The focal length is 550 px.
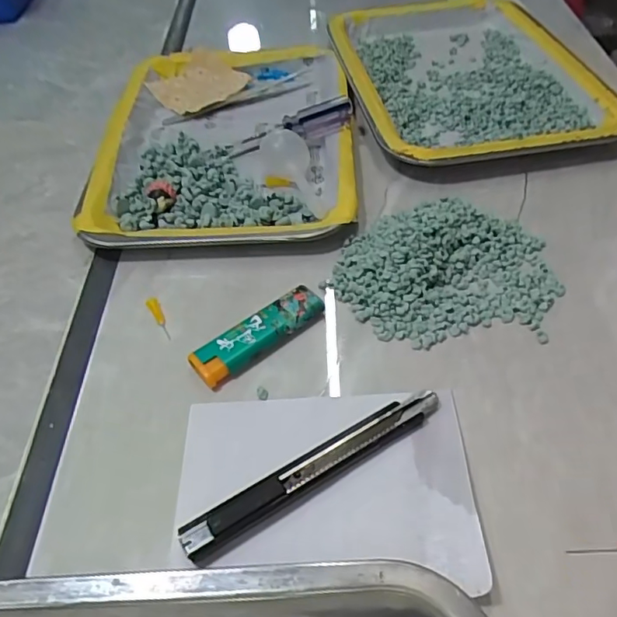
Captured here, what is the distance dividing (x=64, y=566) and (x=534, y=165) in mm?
385

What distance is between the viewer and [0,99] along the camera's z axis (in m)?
0.55

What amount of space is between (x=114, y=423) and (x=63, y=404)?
34mm

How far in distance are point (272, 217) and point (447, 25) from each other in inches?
14.69

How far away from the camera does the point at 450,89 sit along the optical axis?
48.7cm

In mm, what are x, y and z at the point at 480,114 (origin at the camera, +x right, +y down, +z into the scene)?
(141, -159, 447)

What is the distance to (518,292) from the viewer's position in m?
0.32

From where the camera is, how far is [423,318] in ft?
1.02

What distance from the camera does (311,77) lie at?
0.51 m

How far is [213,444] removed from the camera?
0.27 metres

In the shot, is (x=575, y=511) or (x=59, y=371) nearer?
(x=575, y=511)

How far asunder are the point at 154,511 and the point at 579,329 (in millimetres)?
241

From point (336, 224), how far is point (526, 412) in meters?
0.16

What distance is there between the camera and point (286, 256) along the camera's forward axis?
35.7 cm

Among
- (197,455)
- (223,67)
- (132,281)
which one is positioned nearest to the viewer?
(197,455)

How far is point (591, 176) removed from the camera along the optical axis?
0.41 m

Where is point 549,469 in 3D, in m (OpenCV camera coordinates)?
(0.111, 0.074, 0.251)

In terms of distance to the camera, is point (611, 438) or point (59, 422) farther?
point (59, 422)

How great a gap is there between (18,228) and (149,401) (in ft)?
0.64

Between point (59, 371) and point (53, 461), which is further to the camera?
point (59, 371)

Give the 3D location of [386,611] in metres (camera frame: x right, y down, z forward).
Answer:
(0.030, 0.116, 0.209)

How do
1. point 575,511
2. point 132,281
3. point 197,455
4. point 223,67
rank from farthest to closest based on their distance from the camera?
point 223,67 → point 132,281 → point 197,455 → point 575,511

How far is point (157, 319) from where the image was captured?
12.81 inches
